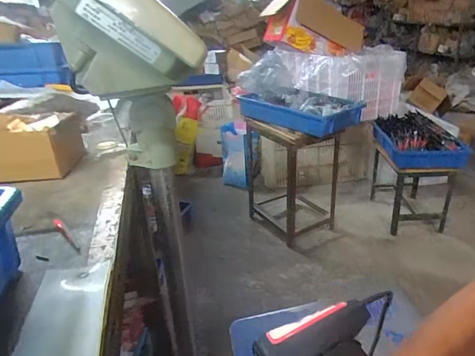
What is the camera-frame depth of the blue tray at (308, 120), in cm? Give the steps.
Edge pixels: (241, 112), (360, 121)
True size across the line of sight ≈ 46.2 cm
Apparent size = √((360 − 241)² + (121 − 112)²) = 119 px
Focal length ≈ 370 px
Distance = focal length × true size / apparent size = 370 × 46.2 / 119 = 143.6 cm
